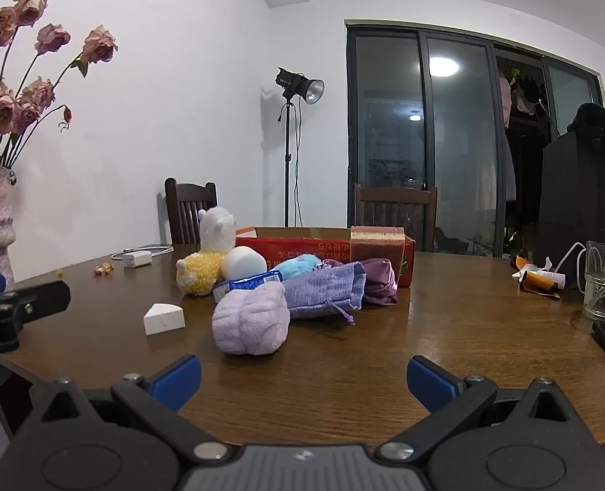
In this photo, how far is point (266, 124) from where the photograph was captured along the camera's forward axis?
2193mm

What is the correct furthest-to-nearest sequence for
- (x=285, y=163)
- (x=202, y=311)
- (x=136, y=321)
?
(x=285, y=163), (x=202, y=311), (x=136, y=321)

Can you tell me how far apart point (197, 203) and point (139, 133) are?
17.40 inches

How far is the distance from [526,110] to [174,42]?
10.031 ft

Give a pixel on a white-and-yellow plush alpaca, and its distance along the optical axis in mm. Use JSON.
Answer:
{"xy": [208, 255], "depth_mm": 442}

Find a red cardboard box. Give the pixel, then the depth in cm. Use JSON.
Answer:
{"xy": [304, 245], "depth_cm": 50.0}

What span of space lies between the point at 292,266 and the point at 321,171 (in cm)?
185.5

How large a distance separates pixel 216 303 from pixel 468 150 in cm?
230.2

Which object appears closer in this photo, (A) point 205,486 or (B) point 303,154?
(A) point 205,486

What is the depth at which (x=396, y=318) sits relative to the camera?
342 mm

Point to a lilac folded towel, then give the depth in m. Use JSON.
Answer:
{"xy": [251, 319], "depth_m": 0.242}

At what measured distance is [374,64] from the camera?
213.0 cm

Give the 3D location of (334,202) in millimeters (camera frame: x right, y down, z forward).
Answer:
(224, -304, 2212)

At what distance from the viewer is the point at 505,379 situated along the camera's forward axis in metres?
0.197

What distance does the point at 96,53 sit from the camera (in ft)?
1.443

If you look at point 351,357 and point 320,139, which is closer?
point 351,357

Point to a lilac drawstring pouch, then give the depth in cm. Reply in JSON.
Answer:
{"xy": [326, 291], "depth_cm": 32.5}

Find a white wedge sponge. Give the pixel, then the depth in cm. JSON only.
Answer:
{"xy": [164, 318], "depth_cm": 29.8}

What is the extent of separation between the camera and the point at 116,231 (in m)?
0.876

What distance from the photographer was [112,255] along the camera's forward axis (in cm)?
80.0

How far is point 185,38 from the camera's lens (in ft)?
3.654

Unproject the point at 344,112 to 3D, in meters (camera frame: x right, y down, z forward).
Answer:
(0.291, -0.960, 2.123)

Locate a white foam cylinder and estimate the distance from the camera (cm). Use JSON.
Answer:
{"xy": [243, 262], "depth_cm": 43.5}
